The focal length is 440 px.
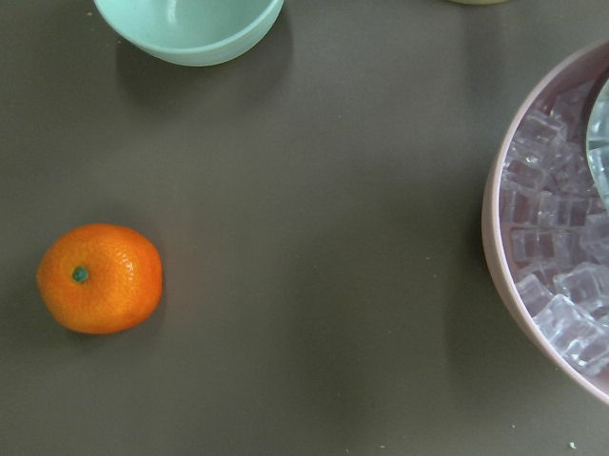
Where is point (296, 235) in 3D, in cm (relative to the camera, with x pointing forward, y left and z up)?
(31.1, 0.7, -0.6)

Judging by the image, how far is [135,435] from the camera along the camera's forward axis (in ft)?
0.981

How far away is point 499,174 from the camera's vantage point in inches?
8.31

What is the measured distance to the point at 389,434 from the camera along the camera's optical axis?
290 millimetres

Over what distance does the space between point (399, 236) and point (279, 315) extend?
0.328ft

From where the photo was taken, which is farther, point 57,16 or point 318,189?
point 57,16

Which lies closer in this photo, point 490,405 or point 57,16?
point 490,405

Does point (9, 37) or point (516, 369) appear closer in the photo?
point (516, 369)

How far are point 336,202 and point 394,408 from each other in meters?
0.144

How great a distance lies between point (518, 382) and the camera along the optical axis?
0.948 feet

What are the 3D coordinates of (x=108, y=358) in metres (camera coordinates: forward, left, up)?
(0.307, 0.137, -0.092)

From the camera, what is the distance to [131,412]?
0.301 meters

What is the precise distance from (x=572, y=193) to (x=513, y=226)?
0.039 metres

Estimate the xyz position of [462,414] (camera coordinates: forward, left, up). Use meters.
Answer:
(0.288, -0.103, -0.124)

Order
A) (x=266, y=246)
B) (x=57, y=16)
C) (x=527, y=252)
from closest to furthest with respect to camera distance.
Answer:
(x=527, y=252), (x=266, y=246), (x=57, y=16)

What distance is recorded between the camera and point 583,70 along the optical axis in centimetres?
22.5

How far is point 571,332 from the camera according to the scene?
23.1 centimetres

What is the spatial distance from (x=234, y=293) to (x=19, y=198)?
178 mm

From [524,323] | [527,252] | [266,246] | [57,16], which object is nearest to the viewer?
[524,323]

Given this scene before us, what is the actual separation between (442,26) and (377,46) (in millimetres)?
50

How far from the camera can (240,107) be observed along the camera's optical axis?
12.84 inches

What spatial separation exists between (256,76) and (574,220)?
0.234 meters

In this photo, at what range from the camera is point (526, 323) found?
20.0 centimetres
